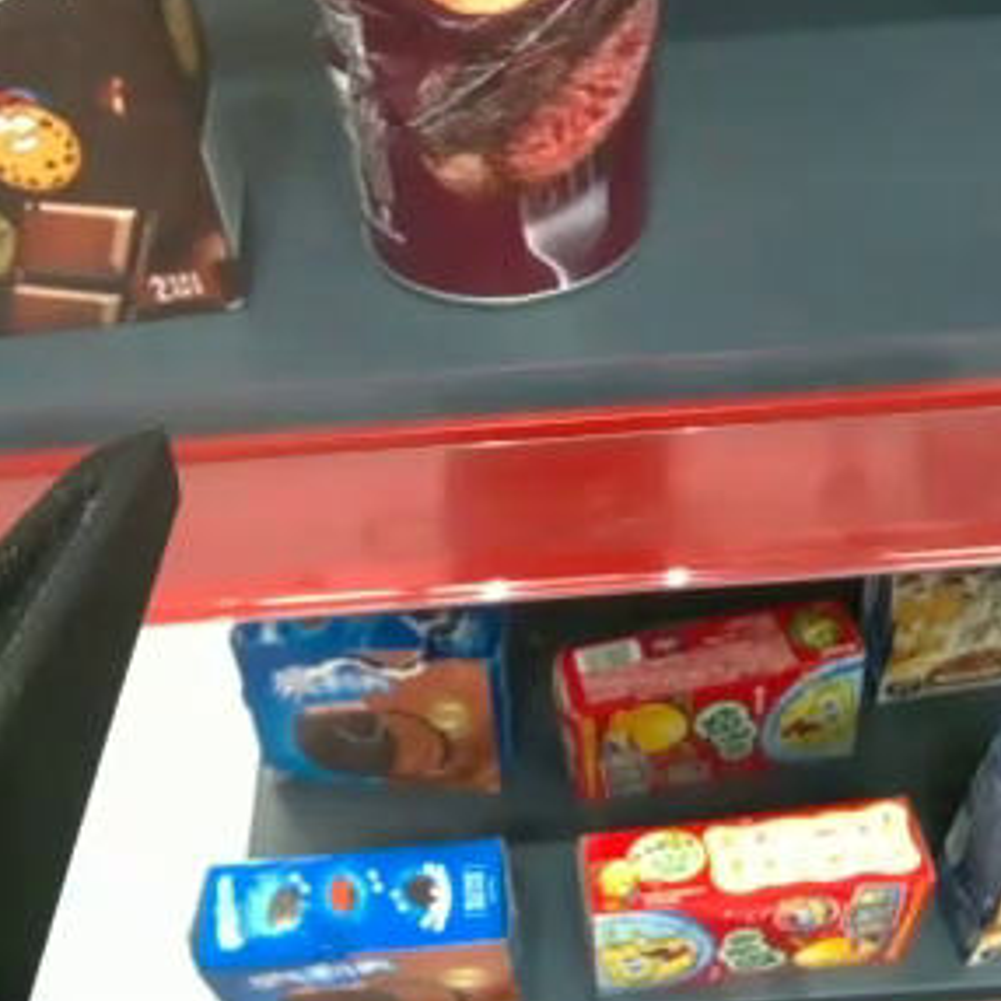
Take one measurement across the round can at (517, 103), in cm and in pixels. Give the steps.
True size ~ 6.2 cm
Edges: (341, 103), (649, 103)
Size in pixels = 649 - 341 = 308 px
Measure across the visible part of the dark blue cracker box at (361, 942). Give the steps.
True size ~ 13.6 cm
Edges: (194, 958), (508, 929)
Size in pixels = sqrt((508 - 194)**2 + (958 - 929)**2) = 315 px
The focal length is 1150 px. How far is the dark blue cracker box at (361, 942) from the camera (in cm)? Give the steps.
Distance from the camera = focal length * true size / size in pixels = 1150 * 13.6 / 315 = 49.7 cm
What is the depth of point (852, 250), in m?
0.255
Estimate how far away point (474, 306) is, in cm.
25.2
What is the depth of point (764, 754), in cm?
62.6
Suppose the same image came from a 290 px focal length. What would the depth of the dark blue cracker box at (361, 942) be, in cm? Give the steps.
Distance from the camera = focal length * true size / size in pixels = 290 * 13.6 / 315 = 12.5 cm
